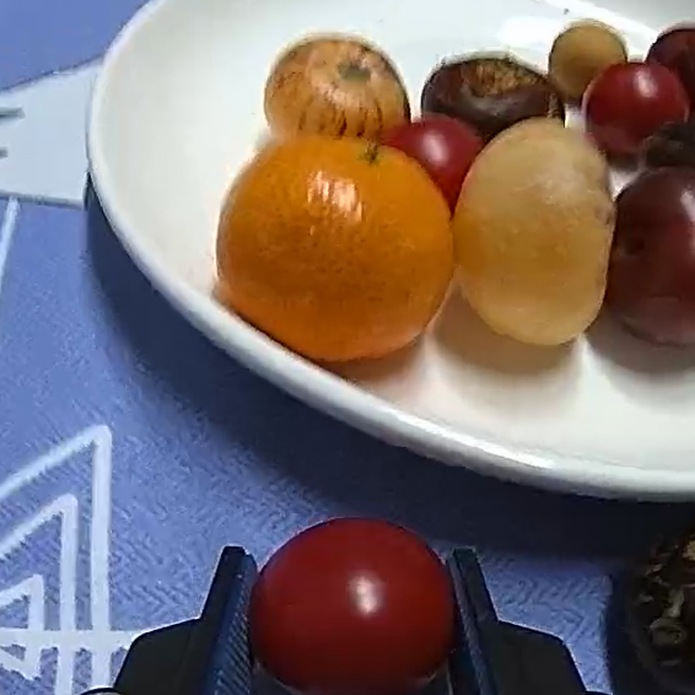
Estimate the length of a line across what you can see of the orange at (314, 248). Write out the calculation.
Physical span: about 4.5 cm
Edges: (218, 241), (453, 259)
Span in the image = sqrt((453 - 218)^2 + (259 - 241)^2) = 236 px
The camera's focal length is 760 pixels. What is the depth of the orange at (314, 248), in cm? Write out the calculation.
Depth = focal length * physical span / span in the image = 760 * 4.5 / 236 = 14.5 cm
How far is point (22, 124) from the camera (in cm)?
23.1
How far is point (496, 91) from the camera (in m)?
0.20
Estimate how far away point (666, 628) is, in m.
0.12
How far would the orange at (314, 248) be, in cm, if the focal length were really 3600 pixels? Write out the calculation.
Depth = focal length * physical span / span in the image = 3600 * 4.5 / 236 = 68.6 cm
